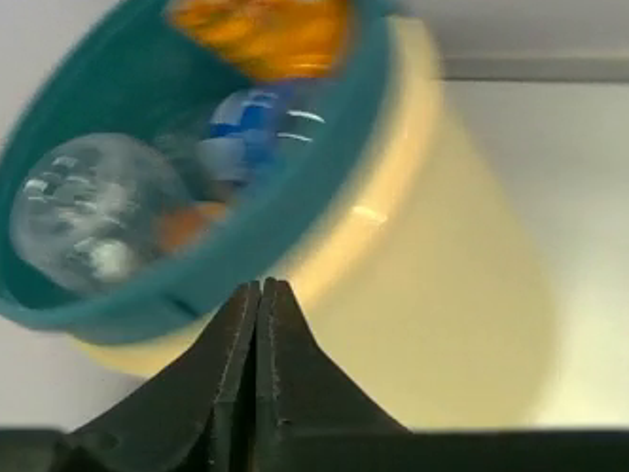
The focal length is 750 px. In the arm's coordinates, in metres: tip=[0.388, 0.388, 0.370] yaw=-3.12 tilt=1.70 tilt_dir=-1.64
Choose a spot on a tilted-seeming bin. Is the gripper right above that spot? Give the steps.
Tilted-seeming bin: at (419, 237)
Spot straight below the gripper: below the image
Error right in the image ~ -0.018 m
Error up in the image ~ 0.146 m
Image right, in the arm's axes = (cos(yaw), sin(yaw)) = (cos(-3.12), sin(-3.12)) = (-1.000, -0.022)
Image up, in the arm's axes = (-sin(yaw), cos(yaw)) = (0.022, -1.000)
Move = error right * image right + error up * image up = -0.018 * (-1.000, -0.022) + 0.146 * (0.022, -1.000) = (0.021, -0.146) m
Target = tip + move = (0.388, 0.388) + (0.021, -0.146) = (0.409, 0.242) m
Length of the move = sqrt(0.021**2 + (-0.146)**2) = 0.148 m
Lined up (within 0.02 m)? 0.148 >= 0.02, so no
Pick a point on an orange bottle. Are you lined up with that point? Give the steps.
Orange bottle: at (258, 0)
Spot straight below the gripper: below the image
Error right in the image ~ -0.041 m
Error up in the image ~ 0.248 m
Image right, in the arm's axes = (cos(yaw), sin(yaw)) = (cos(-3.12), sin(-3.12)) = (-1.000, -0.022)
Image up, in the arm's axes = (-sin(yaw), cos(yaw)) = (0.022, -1.000)
Move = error right * image right + error up * image up = -0.041 * (-1.000, -0.022) + 0.248 * (0.022, -1.000) = (0.046, -0.247) m
Target = tip + move = (0.388, 0.388) + (0.046, -0.247) = (0.434, 0.141) m
Length of the move = sqrt(0.046**2 + (-0.247)**2) = 0.251 m
Lined up (within 0.02 m)? 0.251 >= 0.02, so no
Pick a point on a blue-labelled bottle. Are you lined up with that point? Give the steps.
Blue-labelled bottle: at (245, 133)
Spot straight below the gripper: below the image
Error right in the image ~ -0.078 m
Error up in the image ~ 0.213 m
Image right, in the arm's axes = (cos(yaw), sin(yaw)) = (cos(-3.12), sin(-3.12)) = (-1.000, -0.022)
Image up, in the arm's axes = (-sin(yaw), cos(yaw)) = (0.022, -1.000)
Move = error right * image right + error up * image up = -0.078 * (-1.000, -0.022) + 0.213 * (0.022, -1.000) = (0.083, -0.211) m
Target = tip + move = (0.388, 0.388) + (0.083, -0.211) = (0.471, 0.177) m
Length of the move = sqrt(0.083**2 + (-0.211)**2) = 0.227 m
Lined up (within 0.02 m)? 0.227 >= 0.02, so no
